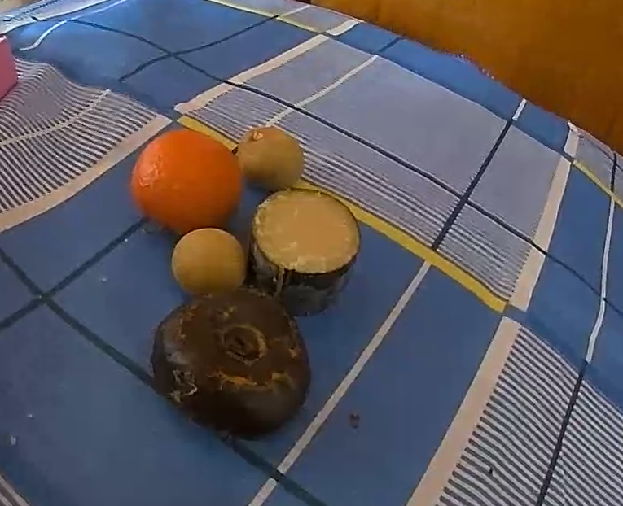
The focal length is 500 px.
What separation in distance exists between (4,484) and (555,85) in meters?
0.42

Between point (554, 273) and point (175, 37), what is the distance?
0.24m

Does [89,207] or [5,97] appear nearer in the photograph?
[89,207]

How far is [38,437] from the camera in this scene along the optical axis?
4.63 inches

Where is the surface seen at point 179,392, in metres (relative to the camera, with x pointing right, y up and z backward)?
(-0.033, -0.035, -0.118)

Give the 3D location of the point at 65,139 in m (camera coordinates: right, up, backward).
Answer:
(-0.106, 0.057, -0.205)

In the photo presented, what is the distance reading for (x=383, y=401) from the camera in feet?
0.49

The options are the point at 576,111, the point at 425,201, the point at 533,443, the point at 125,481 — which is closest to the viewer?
the point at 125,481

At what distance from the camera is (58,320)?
14.5 cm

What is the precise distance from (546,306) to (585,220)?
0.284 ft

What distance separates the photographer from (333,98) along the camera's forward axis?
0.27 meters

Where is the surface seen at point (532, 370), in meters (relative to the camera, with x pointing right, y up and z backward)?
(0.083, -0.037, -0.170)

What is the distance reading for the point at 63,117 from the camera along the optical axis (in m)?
0.21

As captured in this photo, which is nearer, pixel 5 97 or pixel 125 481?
pixel 125 481

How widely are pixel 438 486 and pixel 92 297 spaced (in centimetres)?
12.5

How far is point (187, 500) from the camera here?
11.6cm

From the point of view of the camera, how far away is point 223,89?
0.25 meters

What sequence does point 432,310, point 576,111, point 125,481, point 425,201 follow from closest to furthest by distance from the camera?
point 125,481
point 432,310
point 425,201
point 576,111

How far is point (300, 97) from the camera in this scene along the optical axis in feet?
0.85

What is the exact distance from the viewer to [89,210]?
0.590ft

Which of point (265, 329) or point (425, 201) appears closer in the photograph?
point (265, 329)

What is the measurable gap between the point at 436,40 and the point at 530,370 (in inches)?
11.81

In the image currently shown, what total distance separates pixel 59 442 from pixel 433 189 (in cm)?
18.5
